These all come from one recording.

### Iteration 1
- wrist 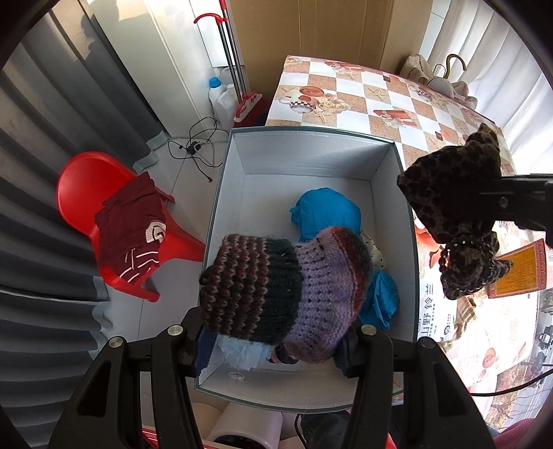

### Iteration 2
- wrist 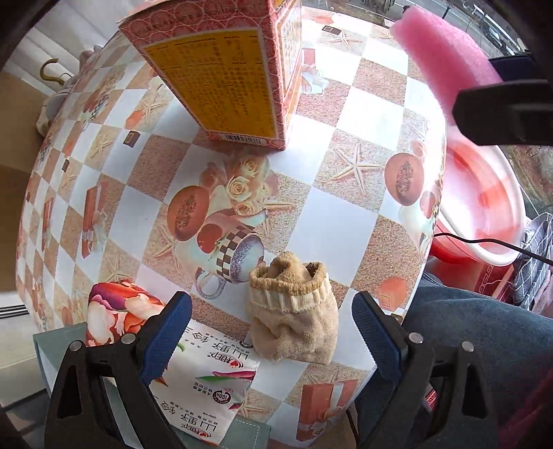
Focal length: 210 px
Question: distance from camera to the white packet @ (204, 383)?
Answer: Approximately 11.1 cm.

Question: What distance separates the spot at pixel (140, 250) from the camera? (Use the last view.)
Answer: Roughly 18.8 cm.

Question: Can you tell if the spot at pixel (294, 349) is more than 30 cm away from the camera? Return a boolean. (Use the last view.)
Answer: False

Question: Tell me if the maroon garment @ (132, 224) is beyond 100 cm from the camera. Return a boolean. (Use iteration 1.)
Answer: False

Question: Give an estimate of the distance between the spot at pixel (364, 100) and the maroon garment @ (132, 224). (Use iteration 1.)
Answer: Roughly 73.4 cm.

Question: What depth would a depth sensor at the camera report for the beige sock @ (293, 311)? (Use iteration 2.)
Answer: About 12.6 cm.

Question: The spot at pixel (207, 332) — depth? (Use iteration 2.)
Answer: I'd say 16.0 cm.

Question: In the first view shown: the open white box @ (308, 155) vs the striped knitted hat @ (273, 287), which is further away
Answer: Probably the open white box.

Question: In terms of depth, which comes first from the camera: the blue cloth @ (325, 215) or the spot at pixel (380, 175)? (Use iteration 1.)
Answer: It looks like the blue cloth @ (325, 215) is nearer.

